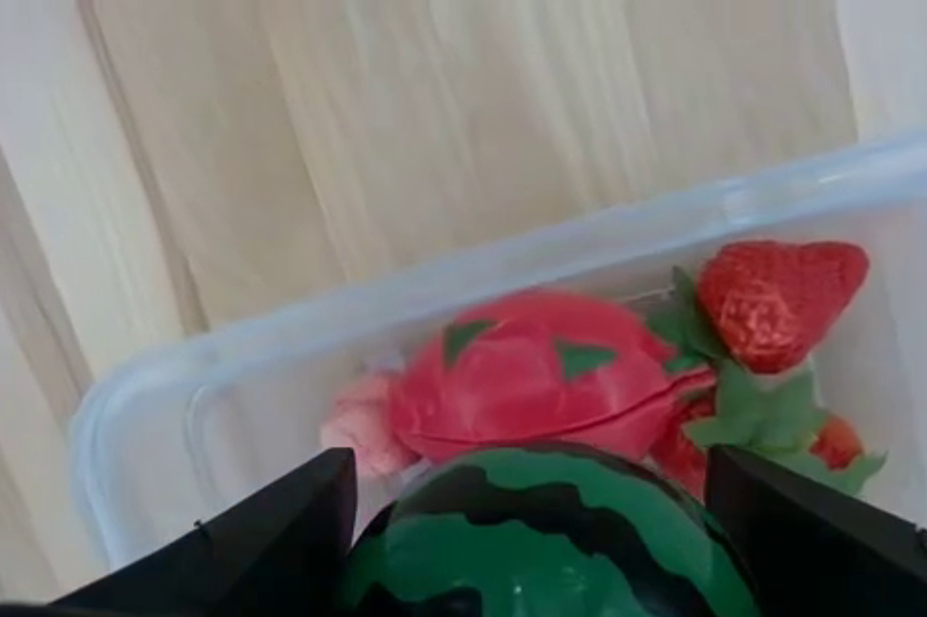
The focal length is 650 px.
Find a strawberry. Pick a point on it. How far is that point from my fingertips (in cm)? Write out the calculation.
Where the fingertips would meet: at (530, 472), depth ~ 10.9 cm
Strawberry: at (778, 288), depth ~ 14.1 cm
Forward = object depth - fingertip depth = 14.1 - 10.9 = 3.2 cm
Right of the fingertips ~ 5.8 cm
Down from the fingertips ~ -3.5 cm
Distance = sqrt(forward**2 + right**2 + down**2) = sqrt(3.2**2 + 5.8**2 + (-3.5)**2) = 7.5 cm
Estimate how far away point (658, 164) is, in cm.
16.8
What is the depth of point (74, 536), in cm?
22.6
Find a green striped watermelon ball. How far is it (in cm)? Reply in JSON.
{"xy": [548, 598], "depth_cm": 6.8}
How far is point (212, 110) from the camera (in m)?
0.186
